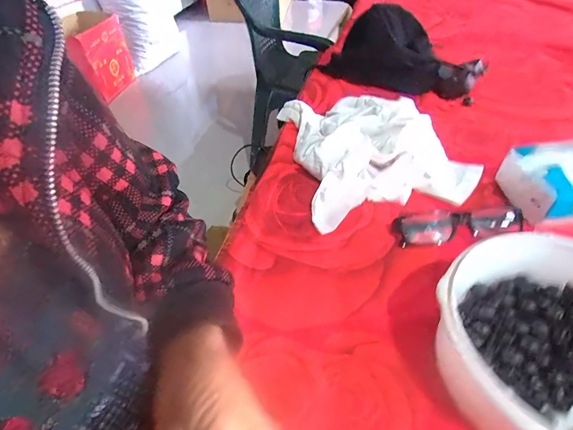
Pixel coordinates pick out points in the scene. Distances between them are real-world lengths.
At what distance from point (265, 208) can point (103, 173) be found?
0.20 meters

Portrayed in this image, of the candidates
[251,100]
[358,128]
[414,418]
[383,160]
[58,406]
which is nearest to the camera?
[58,406]

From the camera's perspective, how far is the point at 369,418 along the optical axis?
0.863 ft

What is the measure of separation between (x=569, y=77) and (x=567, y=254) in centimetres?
51.1

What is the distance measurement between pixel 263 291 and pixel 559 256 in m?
0.25

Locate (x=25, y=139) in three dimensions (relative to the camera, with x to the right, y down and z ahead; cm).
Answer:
(-10.5, -3.1, 14.2)

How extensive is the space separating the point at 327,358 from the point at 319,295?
63 millimetres

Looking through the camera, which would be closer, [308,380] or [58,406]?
[58,406]

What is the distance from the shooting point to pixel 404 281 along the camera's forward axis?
35.2cm

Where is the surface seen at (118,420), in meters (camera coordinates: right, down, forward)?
(-0.100, 0.123, 0.210)

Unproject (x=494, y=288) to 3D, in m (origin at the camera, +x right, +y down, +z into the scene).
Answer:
(0.186, 0.066, 0.314)

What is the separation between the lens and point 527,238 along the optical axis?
287mm

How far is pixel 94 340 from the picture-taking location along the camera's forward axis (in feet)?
0.66

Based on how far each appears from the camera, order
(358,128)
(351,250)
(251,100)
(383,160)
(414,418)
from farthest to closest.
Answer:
1. (251,100)
2. (358,128)
3. (383,160)
4. (351,250)
5. (414,418)

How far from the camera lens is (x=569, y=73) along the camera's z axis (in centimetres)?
62.3

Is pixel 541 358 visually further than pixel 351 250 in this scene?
No

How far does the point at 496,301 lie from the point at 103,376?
0.31 meters

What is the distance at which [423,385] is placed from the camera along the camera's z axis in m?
0.28

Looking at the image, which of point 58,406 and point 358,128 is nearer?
point 58,406

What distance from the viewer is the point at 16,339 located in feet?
0.54

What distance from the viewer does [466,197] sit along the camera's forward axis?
426mm

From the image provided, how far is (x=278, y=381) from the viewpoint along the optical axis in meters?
0.28

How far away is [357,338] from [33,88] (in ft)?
0.94
